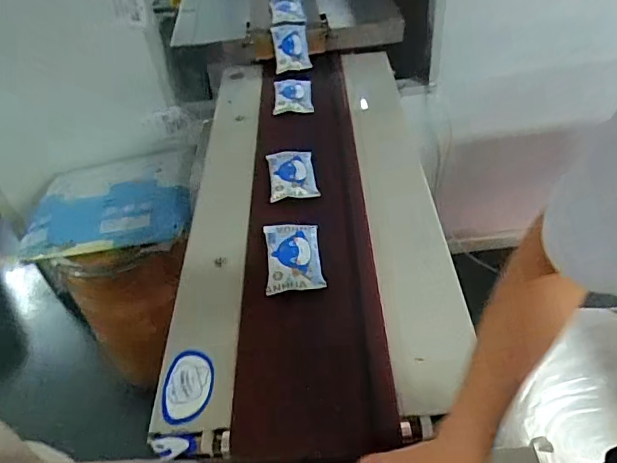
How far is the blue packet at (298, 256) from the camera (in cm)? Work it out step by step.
Edge pixels: (294, 224), (294, 290)
Physical size ≈ 10.3 cm
Size in the image = 290 - 224 = 66 px
Focal length ≈ 500 px
Depth = focal length * physical size / size in the image = 500 * 10.3 / 66 = 78.0 cm
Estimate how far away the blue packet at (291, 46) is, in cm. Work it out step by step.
Edge pixels: (285, 24), (293, 71)
Physical size ≈ 12.2 cm
Size in the image = sqrt((293 - 285)^2 + (71 - 24)^2) = 48 px
Depth = focal length * physical size / size in the image = 500 * 12.2 / 48 = 127.1 cm
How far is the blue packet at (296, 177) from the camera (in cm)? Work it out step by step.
Edge pixels: (269, 200), (320, 193)
Physical size ≈ 9.5 cm
Size in the image = sqrt((320 - 269)^2 + (200 - 193)^2) = 51 px
Depth = focal length * physical size / size in the image = 500 * 9.5 / 51 = 93.1 cm
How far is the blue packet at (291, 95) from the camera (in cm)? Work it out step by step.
Edge pixels: (273, 109), (314, 109)
Physical size ≈ 9.6 cm
Size in the image = 314 - 273 = 41 px
Depth = focal length * physical size / size in the image = 500 * 9.6 / 41 = 117.1 cm
